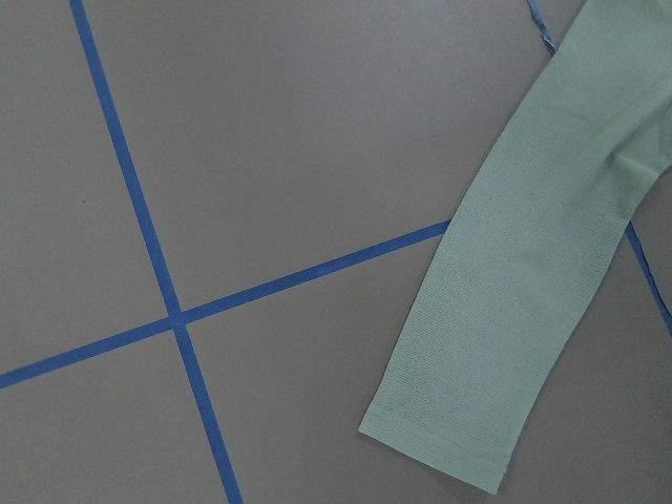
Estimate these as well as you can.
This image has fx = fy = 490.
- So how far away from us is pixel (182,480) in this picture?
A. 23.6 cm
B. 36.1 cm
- B
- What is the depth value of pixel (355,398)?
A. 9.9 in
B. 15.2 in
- B
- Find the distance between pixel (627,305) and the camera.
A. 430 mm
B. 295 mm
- A
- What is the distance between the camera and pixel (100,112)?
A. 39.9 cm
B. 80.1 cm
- A
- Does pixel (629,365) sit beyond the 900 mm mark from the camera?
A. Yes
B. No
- B
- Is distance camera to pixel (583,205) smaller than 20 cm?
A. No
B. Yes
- A
